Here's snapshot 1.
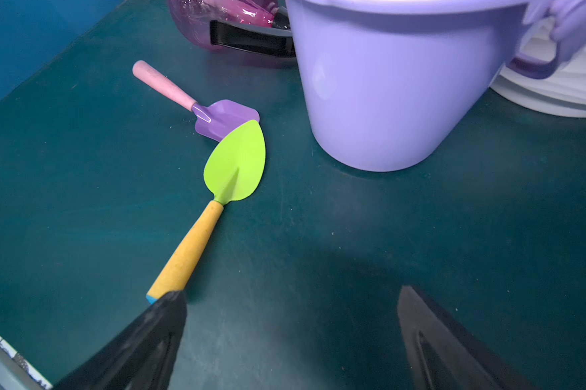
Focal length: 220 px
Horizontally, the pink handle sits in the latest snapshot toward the left.
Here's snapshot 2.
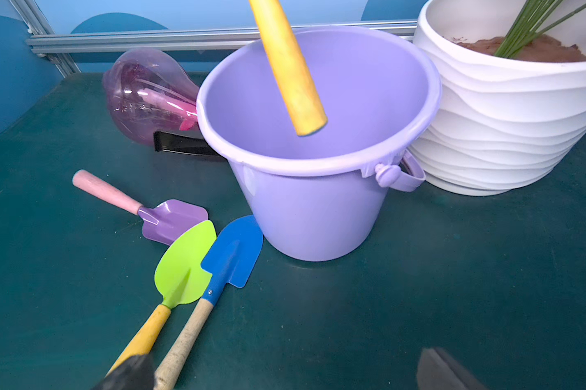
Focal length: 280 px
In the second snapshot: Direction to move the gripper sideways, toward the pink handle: left.
